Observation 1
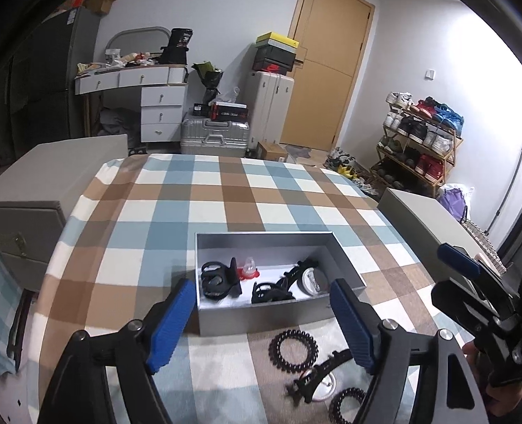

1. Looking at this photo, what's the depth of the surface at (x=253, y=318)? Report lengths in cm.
18.5cm
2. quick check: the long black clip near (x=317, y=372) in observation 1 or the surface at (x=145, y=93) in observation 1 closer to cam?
the long black clip near (x=317, y=372) in observation 1
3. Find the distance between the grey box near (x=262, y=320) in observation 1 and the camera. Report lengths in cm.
19.0cm
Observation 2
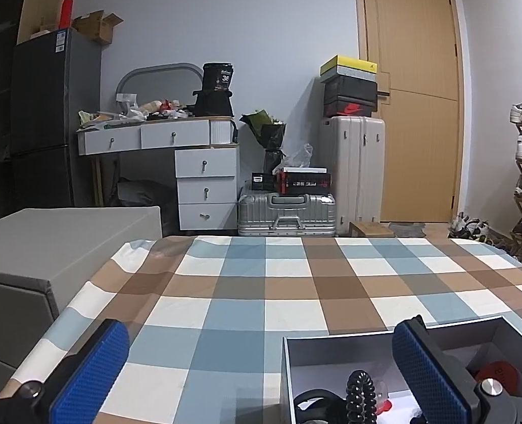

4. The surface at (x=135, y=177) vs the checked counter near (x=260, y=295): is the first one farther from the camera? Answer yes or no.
yes
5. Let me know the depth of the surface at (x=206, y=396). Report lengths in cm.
20.3cm
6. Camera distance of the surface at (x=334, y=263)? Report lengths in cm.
45.6cm
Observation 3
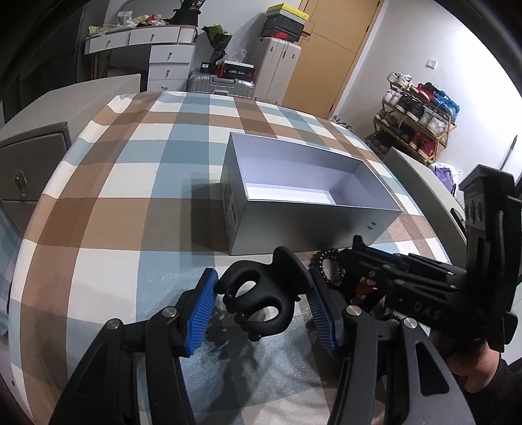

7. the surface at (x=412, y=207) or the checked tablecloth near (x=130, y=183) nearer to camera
the checked tablecloth near (x=130, y=183)
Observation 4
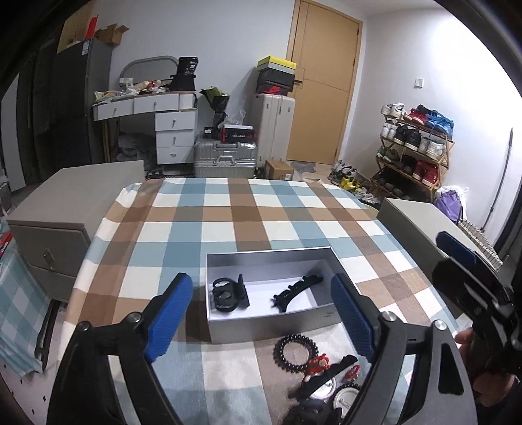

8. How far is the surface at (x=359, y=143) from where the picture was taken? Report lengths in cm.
205.9cm
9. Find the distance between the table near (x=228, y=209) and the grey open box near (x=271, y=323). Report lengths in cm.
30.5cm
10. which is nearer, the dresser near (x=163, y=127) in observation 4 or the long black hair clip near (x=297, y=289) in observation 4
the long black hair clip
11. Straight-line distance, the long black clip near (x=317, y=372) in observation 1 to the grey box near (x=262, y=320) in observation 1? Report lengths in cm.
8.3cm
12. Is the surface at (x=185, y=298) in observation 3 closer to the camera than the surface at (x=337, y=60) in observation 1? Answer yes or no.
yes
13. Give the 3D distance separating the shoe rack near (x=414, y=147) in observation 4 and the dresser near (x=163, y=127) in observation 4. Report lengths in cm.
197.2cm
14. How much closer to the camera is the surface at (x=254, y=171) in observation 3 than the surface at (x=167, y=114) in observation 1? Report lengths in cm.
119.0cm
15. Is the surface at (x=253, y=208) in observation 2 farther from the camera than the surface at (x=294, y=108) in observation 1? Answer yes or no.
no
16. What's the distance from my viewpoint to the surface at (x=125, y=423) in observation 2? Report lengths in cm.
16.8cm
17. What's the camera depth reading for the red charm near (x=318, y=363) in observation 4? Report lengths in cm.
17.9cm
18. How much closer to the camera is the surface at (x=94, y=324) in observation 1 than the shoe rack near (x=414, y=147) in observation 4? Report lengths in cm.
93.3cm
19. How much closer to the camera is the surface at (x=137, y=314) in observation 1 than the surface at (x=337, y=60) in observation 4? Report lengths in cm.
145.5cm
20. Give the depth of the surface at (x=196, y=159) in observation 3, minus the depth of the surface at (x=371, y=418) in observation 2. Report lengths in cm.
10.0cm
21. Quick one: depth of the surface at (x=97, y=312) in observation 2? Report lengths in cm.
31.0cm
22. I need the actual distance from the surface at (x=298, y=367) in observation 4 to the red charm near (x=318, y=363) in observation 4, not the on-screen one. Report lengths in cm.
2.5cm
